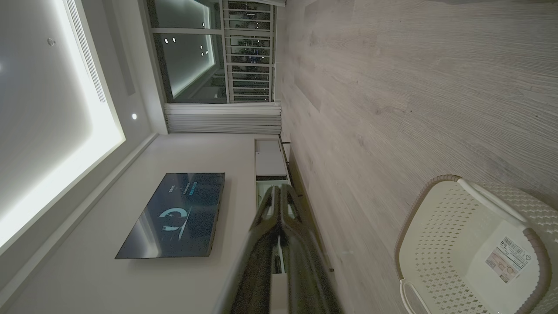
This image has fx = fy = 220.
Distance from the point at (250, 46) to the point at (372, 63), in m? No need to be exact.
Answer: 3.72 meters
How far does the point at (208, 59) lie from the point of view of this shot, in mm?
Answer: 4293 millimeters
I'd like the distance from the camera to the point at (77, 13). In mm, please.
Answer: 2757 millimeters
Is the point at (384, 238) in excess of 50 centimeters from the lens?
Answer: yes
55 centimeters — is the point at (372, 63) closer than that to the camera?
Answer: no
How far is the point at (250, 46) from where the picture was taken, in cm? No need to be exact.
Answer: 409 centimeters
